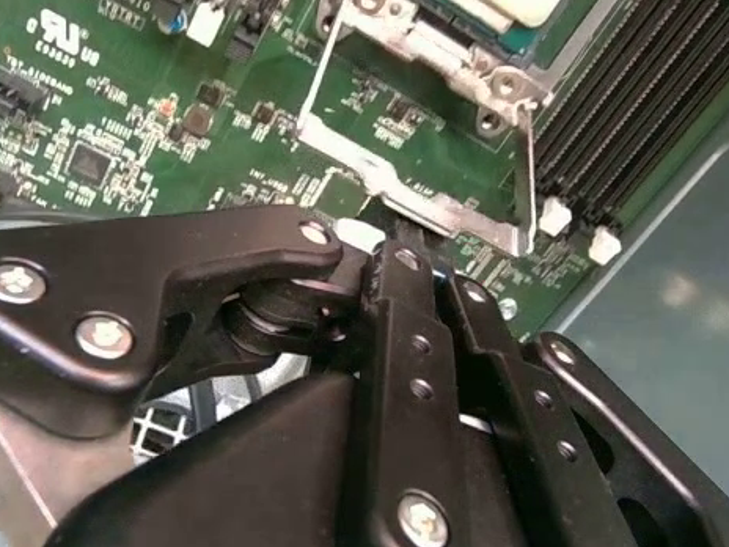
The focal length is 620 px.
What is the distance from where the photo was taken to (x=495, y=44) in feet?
0.579

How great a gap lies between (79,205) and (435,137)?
0.117 m

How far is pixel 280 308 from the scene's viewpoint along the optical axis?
0.370 ft

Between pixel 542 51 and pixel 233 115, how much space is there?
0.311ft

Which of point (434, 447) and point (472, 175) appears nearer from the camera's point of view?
point (434, 447)

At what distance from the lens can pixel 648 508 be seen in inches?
3.96

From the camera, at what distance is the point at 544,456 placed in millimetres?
82

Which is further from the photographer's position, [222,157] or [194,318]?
[222,157]

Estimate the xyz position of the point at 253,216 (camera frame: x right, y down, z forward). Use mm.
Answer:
(-20, -10, 109)

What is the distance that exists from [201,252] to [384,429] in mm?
39

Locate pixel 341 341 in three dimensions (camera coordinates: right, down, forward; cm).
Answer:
(-0.4, 1.2, 11.3)

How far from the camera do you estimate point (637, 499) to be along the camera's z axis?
0.102m

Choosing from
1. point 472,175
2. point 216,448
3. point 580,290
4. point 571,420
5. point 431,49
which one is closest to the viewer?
point 216,448

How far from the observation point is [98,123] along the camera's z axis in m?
0.187

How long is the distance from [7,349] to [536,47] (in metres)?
0.162

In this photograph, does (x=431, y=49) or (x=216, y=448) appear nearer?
(x=216, y=448)

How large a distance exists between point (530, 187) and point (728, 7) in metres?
0.077

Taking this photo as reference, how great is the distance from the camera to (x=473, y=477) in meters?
0.083

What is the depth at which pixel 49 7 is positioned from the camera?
0.169 metres

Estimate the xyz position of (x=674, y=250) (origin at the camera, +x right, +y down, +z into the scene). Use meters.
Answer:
(0.097, -0.007, 0.194)

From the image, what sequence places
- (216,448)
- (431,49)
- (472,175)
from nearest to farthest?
(216,448)
(431,49)
(472,175)

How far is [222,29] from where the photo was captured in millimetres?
160

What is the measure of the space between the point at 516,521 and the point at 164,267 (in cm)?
5.6
